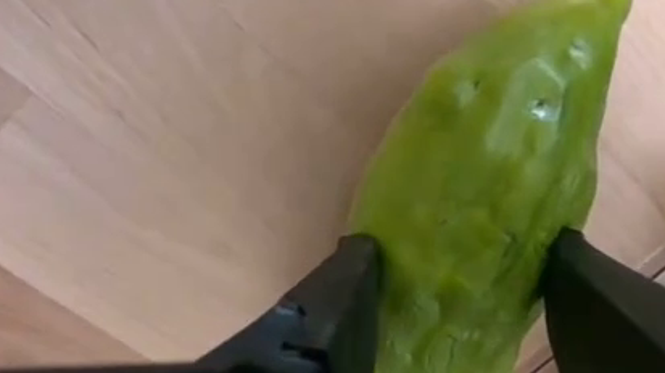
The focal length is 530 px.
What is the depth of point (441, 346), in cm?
10.0
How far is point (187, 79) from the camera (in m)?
0.124
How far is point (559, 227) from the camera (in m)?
0.100
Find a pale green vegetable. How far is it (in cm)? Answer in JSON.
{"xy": [493, 153], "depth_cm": 9.1}
